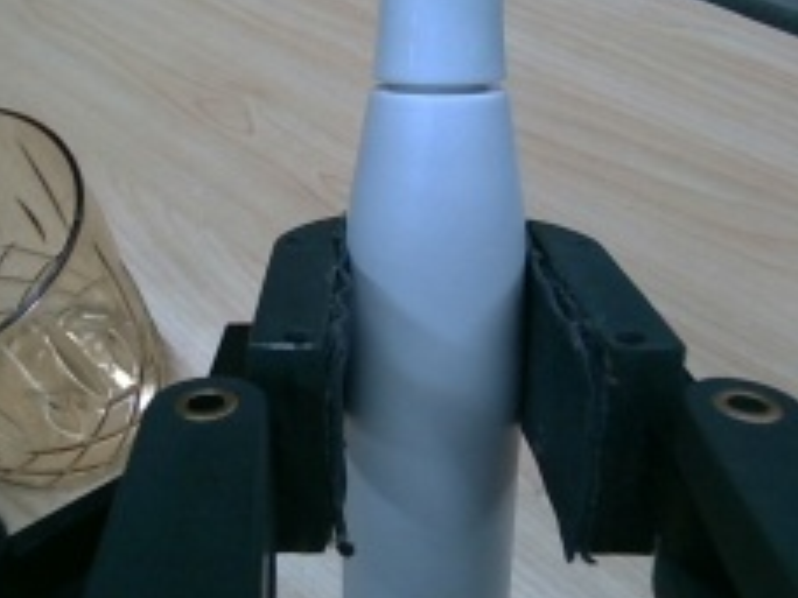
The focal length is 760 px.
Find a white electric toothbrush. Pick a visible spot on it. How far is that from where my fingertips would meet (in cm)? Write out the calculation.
Where the fingertips would meet: at (426, 278), depth: about 11.2 cm
White electric toothbrush: at (435, 225), depth: about 8.5 cm
Ahead = object depth - fingertip depth = 8.5 - 11.2 = -2.7 cm
Right of the fingertips: about -0.1 cm
Down from the fingertips: about -0.7 cm
Total distance = sqrt(ahead^2 + right^2 + down^2) = sqrt((-2.7)^2 + (-0.1)^2 + (-0.7)^2) = 2.8 cm
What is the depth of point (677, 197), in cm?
30.0
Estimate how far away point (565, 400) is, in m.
0.081
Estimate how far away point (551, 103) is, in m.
0.331
